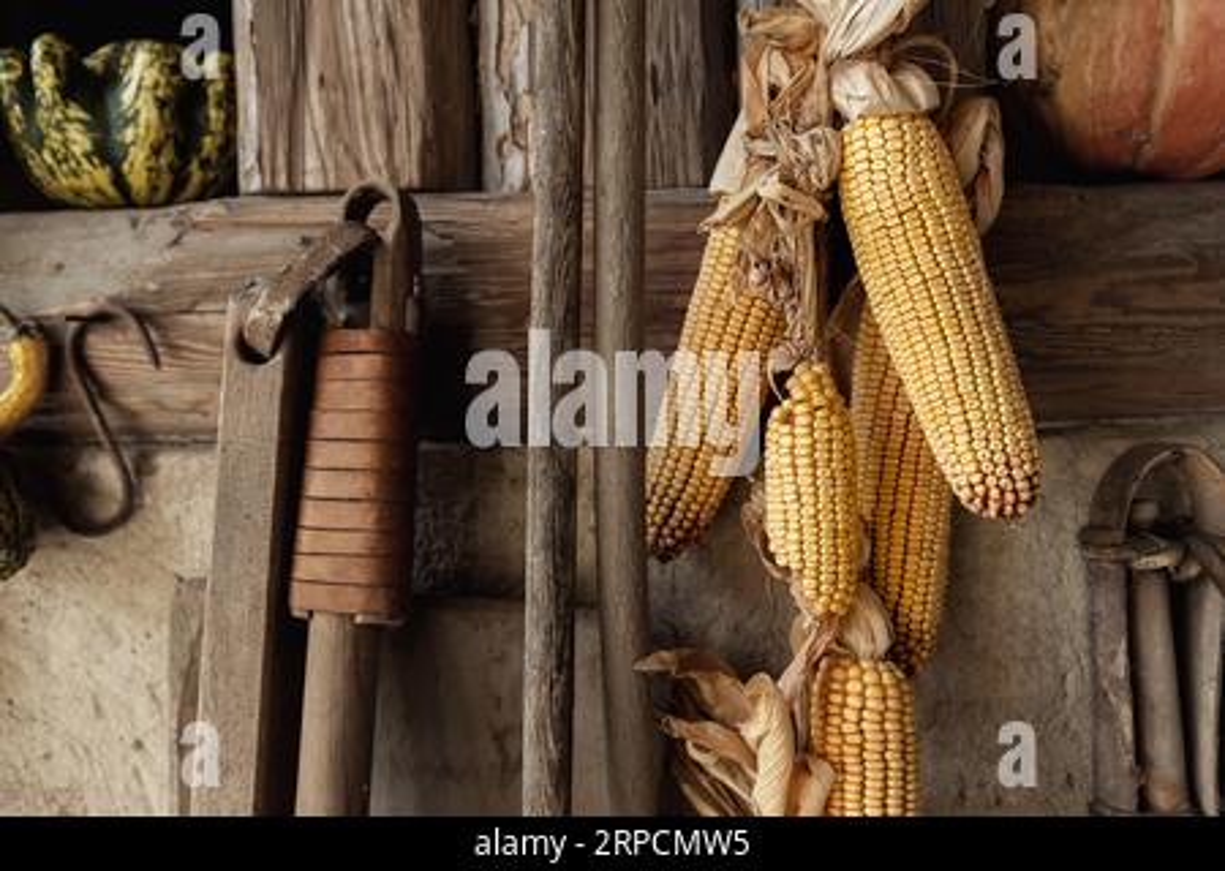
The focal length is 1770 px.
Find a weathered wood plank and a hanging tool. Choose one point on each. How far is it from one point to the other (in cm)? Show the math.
Weathered wood plank: pixel (251, 592), depth ≈ 89.5 cm
Hanging tool: pixel (355, 513), depth ≈ 89.2 cm
Difference across the image ≈ 6.6 cm
Depth difference = 89.5 - 89.2 = 0.3 cm
Straight-line distance = √(difference across the image² + depth difference²) = √(6.6² + 0.3²) = 6.6 cm
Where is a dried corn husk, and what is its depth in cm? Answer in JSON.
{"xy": [736, 741], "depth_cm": 86.6}
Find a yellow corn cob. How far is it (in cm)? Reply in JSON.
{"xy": [940, 308], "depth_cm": 81.1}
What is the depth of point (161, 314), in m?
0.99
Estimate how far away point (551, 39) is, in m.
0.84
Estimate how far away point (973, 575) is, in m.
0.96
